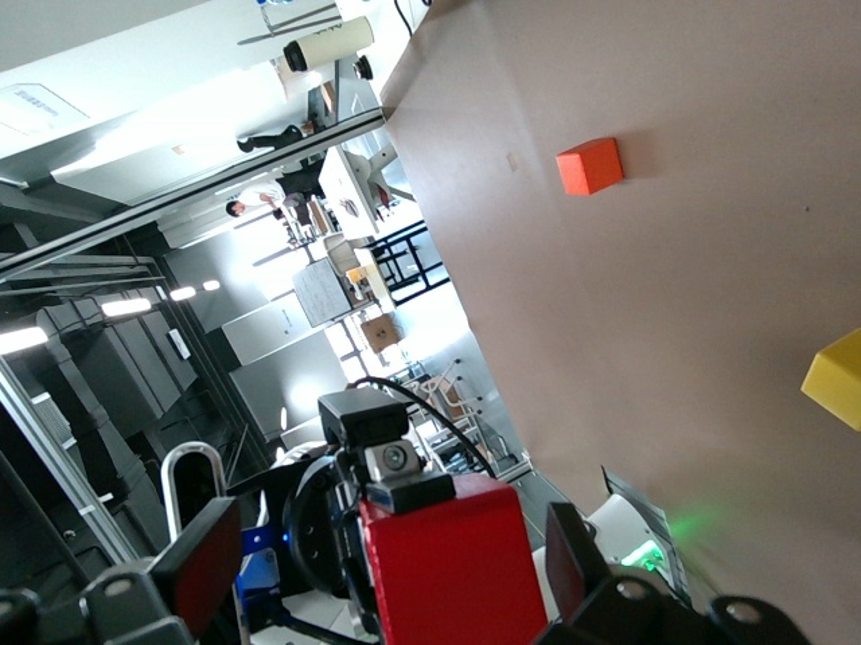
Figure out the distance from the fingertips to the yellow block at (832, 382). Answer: 39.4 cm
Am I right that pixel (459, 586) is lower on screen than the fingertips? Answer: yes
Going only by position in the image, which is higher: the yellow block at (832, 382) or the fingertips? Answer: the yellow block at (832, 382)
